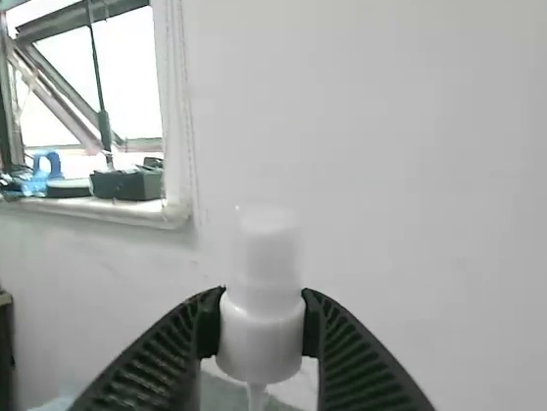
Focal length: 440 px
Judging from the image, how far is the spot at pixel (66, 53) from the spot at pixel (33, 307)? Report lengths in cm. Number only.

63.7

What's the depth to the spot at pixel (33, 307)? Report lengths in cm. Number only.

106.8

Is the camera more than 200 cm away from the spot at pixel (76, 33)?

No.

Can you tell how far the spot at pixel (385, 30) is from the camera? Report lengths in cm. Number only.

47.7

